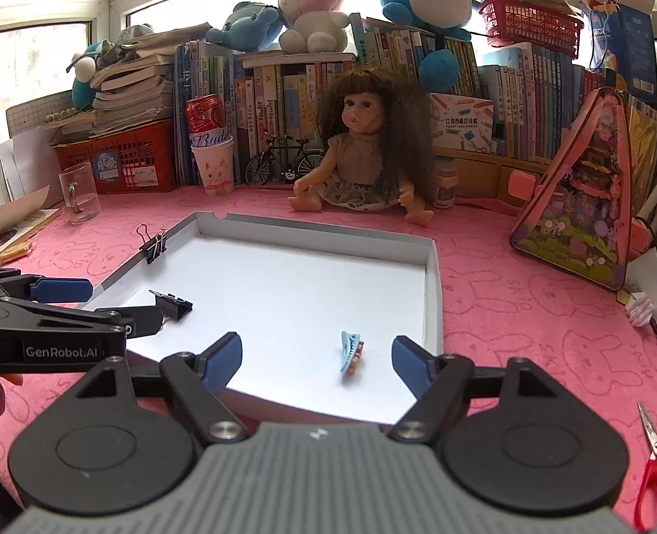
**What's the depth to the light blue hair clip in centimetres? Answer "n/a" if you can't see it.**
22.5

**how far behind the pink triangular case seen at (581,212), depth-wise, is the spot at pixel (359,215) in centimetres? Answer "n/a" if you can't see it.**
15.8

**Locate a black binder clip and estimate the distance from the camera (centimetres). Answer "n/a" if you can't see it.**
(176,306), 25.9 centimeters

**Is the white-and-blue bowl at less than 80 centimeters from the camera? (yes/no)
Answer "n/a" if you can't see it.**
n/a

